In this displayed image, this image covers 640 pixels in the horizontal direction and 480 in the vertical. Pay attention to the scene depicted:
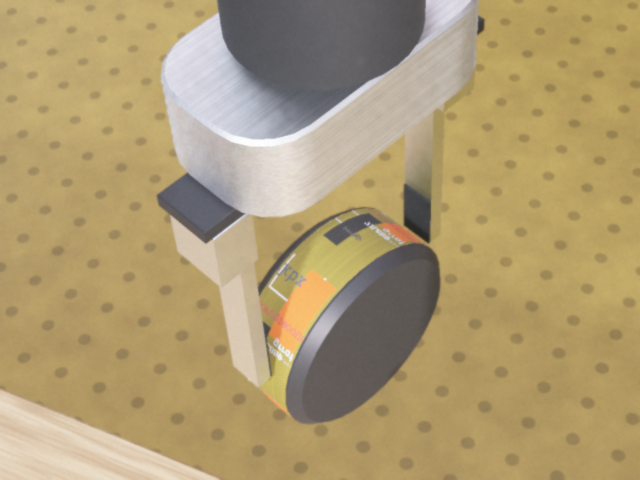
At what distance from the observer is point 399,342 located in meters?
0.551

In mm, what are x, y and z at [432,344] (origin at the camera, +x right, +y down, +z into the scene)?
(132, 123, 1611)

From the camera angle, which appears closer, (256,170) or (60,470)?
(256,170)

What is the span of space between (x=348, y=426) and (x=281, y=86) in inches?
46.06

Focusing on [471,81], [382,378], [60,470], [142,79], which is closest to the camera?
[471,81]

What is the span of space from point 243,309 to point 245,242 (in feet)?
0.137

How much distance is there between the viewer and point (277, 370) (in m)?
0.510

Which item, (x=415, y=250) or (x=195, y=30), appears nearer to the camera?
(x=195, y=30)

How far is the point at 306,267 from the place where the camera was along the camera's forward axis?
50.5cm

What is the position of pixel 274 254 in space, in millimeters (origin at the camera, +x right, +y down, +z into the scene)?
(-57, 18, 1709)

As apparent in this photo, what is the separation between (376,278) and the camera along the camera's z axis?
503mm

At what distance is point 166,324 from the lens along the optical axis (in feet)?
5.398

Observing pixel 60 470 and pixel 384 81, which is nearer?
pixel 384 81

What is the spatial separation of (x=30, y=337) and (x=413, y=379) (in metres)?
0.459

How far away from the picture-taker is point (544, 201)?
174.8 cm

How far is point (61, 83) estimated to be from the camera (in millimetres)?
1923

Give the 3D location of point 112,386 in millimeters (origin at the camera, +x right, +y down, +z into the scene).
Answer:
(-240, 170, 1591)

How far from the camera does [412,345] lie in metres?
0.562

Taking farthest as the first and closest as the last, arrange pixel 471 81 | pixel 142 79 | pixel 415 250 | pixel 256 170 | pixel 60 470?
pixel 142 79 → pixel 60 470 → pixel 415 250 → pixel 471 81 → pixel 256 170

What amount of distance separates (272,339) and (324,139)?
128 millimetres

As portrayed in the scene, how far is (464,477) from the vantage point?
1496 mm

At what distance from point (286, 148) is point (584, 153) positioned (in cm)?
145.4

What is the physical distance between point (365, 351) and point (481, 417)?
1038 mm
